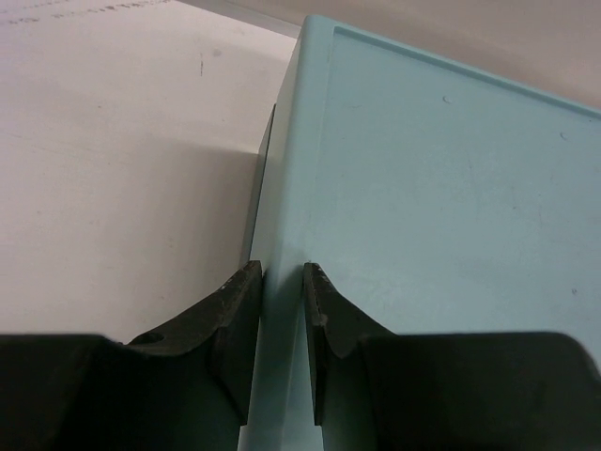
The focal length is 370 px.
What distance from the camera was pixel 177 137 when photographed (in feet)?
1.063

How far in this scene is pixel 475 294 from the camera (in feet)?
0.574

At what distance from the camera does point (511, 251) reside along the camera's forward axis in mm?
186

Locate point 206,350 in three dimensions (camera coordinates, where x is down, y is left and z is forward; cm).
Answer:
(2.1, 1.7, 6.5)

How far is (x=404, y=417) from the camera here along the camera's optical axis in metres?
0.033

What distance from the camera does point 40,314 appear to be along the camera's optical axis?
26.4 cm

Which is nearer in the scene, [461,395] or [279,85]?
[461,395]

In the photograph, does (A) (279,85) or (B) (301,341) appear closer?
(B) (301,341)

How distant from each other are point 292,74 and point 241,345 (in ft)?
0.444

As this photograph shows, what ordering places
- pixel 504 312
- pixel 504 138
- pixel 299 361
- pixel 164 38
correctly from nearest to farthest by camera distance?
1. pixel 299 361
2. pixel 504 312
3. pixel 504 138
4. pixel 164 38

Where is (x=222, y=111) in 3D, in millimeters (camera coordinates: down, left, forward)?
(-111, 75, 341)

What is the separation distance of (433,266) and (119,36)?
0.342 m

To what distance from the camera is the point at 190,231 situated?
1.005ft

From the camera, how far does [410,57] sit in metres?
0.195

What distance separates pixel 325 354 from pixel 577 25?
0.459m

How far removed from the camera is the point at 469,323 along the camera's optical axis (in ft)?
0.560

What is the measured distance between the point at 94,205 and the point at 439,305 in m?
0.267

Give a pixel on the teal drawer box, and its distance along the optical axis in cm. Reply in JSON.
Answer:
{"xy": [432, 188], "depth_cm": 18.1}
